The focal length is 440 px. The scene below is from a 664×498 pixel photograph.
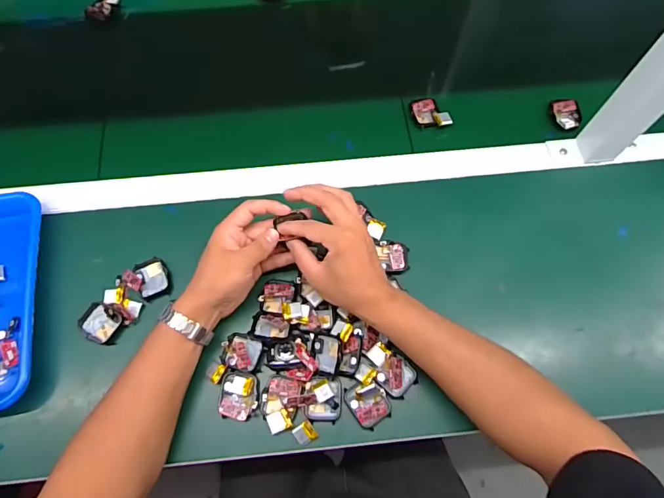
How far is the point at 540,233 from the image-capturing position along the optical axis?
20.33 inches

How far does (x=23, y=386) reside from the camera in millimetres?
435

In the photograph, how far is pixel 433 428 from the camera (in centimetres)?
43.9

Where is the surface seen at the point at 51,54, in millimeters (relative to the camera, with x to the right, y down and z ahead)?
(-618, -430, 959)

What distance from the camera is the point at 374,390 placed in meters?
0.44

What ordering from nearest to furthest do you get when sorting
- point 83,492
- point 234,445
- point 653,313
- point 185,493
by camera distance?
point 83,492 < point 234,445 < point 653,313 < point 185,493

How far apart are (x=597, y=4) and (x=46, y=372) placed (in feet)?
3.58

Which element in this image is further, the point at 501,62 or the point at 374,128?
the point at 501,62

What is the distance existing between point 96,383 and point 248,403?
16.8cm

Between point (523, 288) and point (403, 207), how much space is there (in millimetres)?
167

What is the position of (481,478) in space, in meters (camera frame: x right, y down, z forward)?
(0.359, 0.549, 1.043)

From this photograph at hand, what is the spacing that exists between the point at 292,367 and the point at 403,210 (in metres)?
0.23

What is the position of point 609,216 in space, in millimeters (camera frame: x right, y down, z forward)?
(334, -39, 524)

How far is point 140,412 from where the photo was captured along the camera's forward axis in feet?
1.32

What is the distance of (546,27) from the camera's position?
950mm

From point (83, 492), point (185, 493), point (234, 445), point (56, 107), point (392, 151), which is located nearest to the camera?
point (83, 492)

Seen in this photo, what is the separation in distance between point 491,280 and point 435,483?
0.31 m

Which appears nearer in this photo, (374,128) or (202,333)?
(202,333)

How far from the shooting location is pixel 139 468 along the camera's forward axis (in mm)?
396

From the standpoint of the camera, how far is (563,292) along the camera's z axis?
495 mm

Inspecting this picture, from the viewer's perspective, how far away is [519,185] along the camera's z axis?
21.31 inches

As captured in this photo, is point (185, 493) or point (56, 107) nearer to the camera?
point (185, 493)

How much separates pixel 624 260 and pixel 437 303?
22.4cm
